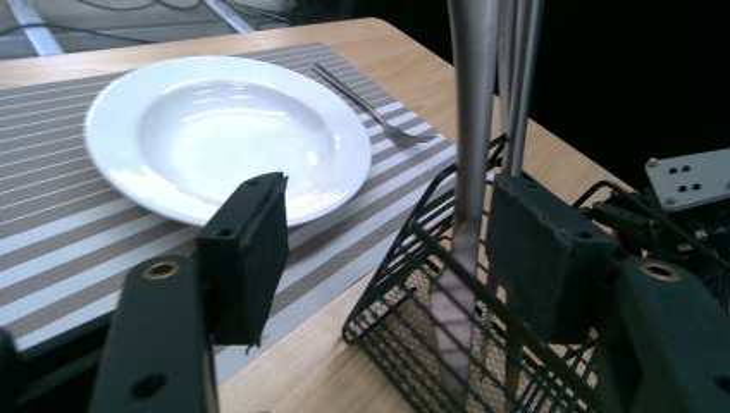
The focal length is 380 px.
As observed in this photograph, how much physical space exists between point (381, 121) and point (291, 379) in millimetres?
285

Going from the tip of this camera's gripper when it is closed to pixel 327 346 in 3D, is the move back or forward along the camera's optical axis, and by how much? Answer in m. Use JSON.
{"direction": "forward", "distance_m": 0.125}

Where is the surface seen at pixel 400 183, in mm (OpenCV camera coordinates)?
(33, -22, 355)

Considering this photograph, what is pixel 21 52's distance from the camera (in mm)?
1229

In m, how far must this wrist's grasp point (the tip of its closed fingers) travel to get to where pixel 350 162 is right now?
0.203

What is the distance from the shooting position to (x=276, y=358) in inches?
8.64

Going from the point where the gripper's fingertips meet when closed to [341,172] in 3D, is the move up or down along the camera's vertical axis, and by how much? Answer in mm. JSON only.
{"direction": "up", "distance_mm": 22}

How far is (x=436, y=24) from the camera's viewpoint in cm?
134.9

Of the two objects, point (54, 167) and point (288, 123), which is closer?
point (54, 167)

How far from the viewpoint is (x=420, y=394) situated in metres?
0.221

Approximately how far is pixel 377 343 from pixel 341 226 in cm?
9.9

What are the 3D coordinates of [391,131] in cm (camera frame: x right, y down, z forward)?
(2.9, -8.2, 40.6)

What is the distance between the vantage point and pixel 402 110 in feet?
1.463

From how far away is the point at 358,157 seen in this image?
31.1 cm

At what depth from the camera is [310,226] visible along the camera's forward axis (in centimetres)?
29.2

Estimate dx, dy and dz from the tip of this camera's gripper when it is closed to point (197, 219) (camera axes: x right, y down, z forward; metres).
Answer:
(-0.107, 0.012, 0.119)

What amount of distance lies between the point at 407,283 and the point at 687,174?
0.207 m

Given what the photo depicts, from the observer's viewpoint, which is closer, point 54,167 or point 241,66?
point 54,167

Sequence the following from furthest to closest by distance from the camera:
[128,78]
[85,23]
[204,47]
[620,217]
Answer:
[85,23], [204,47], [620,217], [128,78]

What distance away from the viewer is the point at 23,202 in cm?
24.0

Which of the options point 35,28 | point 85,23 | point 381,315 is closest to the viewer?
point 381,315

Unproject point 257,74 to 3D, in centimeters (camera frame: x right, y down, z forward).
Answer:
(-10.3, -12.6, 35.6)

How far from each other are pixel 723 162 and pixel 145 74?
432 millimetres

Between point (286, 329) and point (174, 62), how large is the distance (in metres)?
0.254

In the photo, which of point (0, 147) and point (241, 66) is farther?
point (241, 66)

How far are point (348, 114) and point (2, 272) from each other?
0.869 feet

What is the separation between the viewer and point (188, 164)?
290 mm
